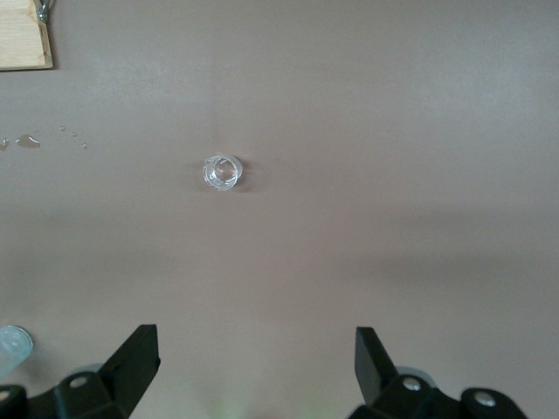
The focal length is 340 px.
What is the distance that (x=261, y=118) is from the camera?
0.509 meters

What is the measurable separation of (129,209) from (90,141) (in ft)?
0.398

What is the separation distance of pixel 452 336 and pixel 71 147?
705 mm

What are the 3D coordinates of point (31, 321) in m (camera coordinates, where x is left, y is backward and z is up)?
(0.453, -0.606, -0.200)

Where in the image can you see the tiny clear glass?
[222,174]

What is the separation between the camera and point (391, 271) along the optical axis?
0.556m

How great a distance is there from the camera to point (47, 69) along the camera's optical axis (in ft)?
1.657

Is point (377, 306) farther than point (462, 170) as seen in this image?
Yes

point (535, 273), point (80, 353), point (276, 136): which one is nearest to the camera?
point (276, 136)

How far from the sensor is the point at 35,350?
619 mm

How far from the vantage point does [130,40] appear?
492 millimetres

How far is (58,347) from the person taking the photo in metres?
0.617

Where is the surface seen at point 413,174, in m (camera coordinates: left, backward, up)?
(-0.202, -0.518, 0.057)

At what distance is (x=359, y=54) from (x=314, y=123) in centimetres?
11.5

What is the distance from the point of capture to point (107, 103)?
0.513 m

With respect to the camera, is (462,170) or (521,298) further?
(521,298)

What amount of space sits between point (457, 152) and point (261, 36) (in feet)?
1.105

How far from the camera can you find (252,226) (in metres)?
0.548
